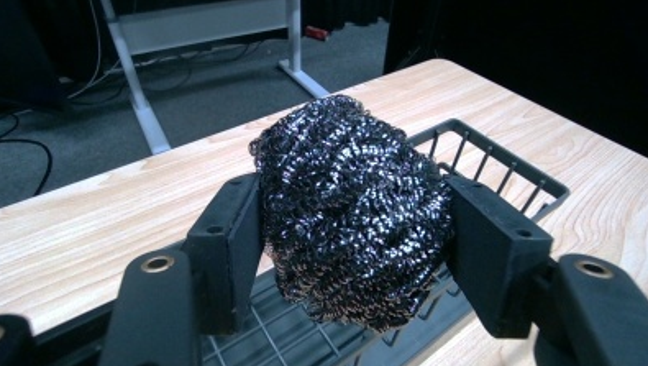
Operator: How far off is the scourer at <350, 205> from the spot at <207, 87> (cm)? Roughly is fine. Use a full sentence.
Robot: Measured in 3D, the distance from the spot at <207, 87> to the scourer at <350, 205> is 179 centimeters.
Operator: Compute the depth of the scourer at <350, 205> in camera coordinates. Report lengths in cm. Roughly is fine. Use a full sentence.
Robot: The estimated depth of the scourer at <350, 205> from the camera is 7 centimeters.
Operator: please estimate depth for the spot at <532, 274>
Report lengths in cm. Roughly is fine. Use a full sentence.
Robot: Judging by eye, the spot at <532, 274> is 7 centimeters from the camera.
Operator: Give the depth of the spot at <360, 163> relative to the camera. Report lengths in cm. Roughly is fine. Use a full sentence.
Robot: The spot at <360, 163> lies at roughly 8 centimeters from the camera.
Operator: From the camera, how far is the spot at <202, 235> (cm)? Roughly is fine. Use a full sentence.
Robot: Along the camera's viewing axis, the spot at <202, 235> is 7 centimeters out.
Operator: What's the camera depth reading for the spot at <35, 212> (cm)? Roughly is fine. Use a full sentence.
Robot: The spot at <35, 212> appears at a camera distance of 31 centimeters.
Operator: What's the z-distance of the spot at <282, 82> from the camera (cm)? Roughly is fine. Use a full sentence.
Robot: The spot at <282, 82> lies at roughly 177 centimeters from the camera.
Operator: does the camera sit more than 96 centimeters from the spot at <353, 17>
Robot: yep
